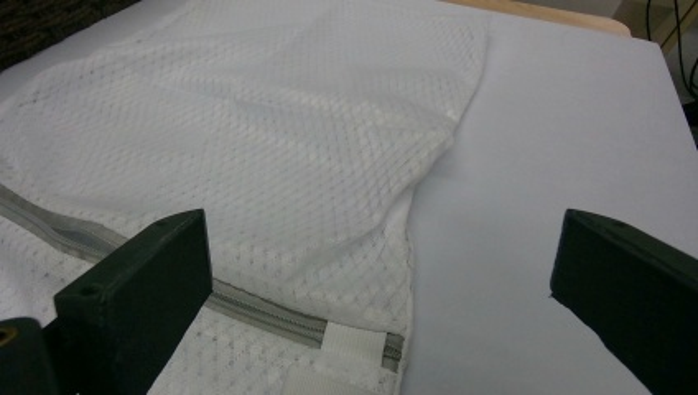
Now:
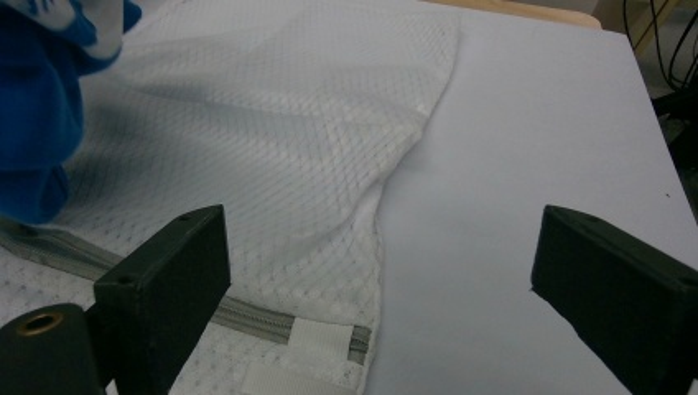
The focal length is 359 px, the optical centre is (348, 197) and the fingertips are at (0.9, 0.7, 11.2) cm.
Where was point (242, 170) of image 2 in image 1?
[272, 170]
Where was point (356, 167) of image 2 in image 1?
[388, 172]
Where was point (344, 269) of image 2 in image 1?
[377, 274]
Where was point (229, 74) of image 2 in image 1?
[258, 72]
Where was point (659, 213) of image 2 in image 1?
[695, 222]
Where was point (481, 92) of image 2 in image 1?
[510, 99]
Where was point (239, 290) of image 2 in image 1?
[273, 292]
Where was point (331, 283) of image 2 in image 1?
[364, 289]
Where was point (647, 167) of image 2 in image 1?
[680, 178]
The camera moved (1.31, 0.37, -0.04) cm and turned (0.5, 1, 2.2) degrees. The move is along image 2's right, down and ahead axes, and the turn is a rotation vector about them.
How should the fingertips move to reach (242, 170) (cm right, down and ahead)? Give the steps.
Same point in image 1: (272, 170)
Lens distortion: small
Without the rotation = (272, 170) rotated by (-0.5, -1, -2.2) degrees = (265, 176)
Disparity in x = 265 - 242 = 23 px
Pixels from centre = 265 - 348 = -83 px
Depth = (focal length · move right - pixels from centre · move ahead) / disparity = (359 · 1.31 - (-83) · (-0.04)) / 23 = (470.29 - 3.32) / 23 = 466.97 / 23 = 20.3 cm
Right of the camera = (x - centre x) · depth / focal length = (242 - 348) · 20.3 / 359 = -6.0 cm
Down from the camera = (y - centre y) · depth / focal length = (170 - 197) · 20.3 / 359 = -1.5 cm
Offset = (right, down, depth) - fingertips = (-6.0, -1.5, 20.3) - (0.9, 0.7, 11.2) = (-6.9, -2.2, 9.1) cm
Would the fingertips close on that exact spot? no
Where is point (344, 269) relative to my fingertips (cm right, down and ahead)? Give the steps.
Same point in image 1: (377, 274)
Lens distortion: small
Without the rotation = (377, 274) rotated by (-0.5, -1, -2.2) degrees = (374, 276)
Disparity in x = 374 - 344 = 30 px
Pixels from centre = 374 - 348 = 26 px
Depth = (focal length · move right - pixels from centre · move ahead) / disparity = (359 · 1.31 - 26 · (-0.04)) / 30 = (470.29 - (-1.04)) / 30 = 471.33 / 30 = 15.7 cm
Right of the camera = (x - centre x) · depth / focal length = (344 - 348) · 15.7 / 359 = -0.2 cm
Down from the camera = (y - centre y) · depth / focal length = (269 - 197) · 15.7 / 359 = 3.1 cm
Offset = (right, down, depth) - fingertips = (-0.2, 3.1, 15.7) - (0.9, 0.7, 11.2) = (-1.1, 2.4, 4.5) cm
Would the fingertips close on that exact spot? no
